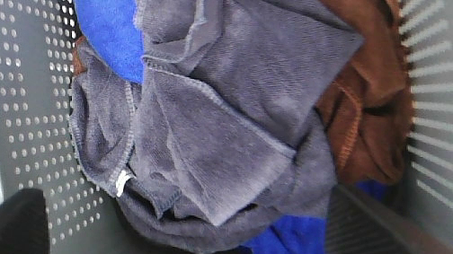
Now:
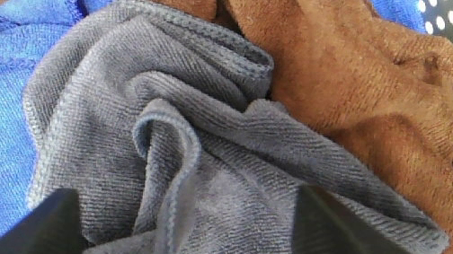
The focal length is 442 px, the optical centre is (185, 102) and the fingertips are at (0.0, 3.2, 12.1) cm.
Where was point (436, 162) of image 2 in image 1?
[363, 0]
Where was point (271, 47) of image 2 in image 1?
out of view
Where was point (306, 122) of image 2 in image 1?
out of view
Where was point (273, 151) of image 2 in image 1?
out of view
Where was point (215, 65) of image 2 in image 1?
out of view
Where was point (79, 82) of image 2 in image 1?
out of view
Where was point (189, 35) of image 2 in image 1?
out of view
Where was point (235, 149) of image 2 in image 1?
out of view
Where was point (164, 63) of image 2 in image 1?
out of view
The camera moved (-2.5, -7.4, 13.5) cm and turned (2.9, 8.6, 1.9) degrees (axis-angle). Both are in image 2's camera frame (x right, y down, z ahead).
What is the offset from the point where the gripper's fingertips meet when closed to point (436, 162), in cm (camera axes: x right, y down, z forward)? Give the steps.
Match in image 1: (363, 0)
Lens distortion: small
Corrected for the turn = (363, 0) rotated by (-2.9, -8.6, -1.9) degrees = (286, 23)
Parallax in x = 286 - 436 = -150 px
Pixels from centre = 286 - 185 = 101 px
Depth = (focal length * move right - pixels from centre * move ahead) / parallax = (442 * (-2.5) - 101 * 13.5) / (-150) = (-1105 - 1363.5) / (-150) = -2468.5 / (-150) = 16.5 cm
Right of the camera = (x - centre x) * depth / focal length = (436 - 185) * 16.5 / 442 = 9.4 cm
Down from the camera = (y - centre y) * depth / focal length = (162 - 102) * 16.5 / 442 = 2.2 cm
Offset = (right, down, depth) - fingertips = (9.4, 2.2, 16.5) - (0.0, 3.2, 12.1) = (9.4, -1.0, 4.4) cm
Between the fingers? no
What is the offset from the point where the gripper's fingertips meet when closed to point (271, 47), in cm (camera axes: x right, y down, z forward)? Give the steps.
Match in image 1: out of view, so can't triangulate
Estimated depth ≈ 18.3 cm
Right of the camera = (x - centre x) * depth / focal length = (271 - 185) * 18.3 / 442 = 3.6 cm
Down from the camera = (y - centre y) * depth / focal length = (47 - 102) * 18.3 / 442 = -2.3 cm
Offset = (right, down, depth) - fingertips = (3.6, -2.3, 18.3) - (0.0, 3.2, 12.1) = (3.6, -5.5, 6.2) cm
Between the fingers? no
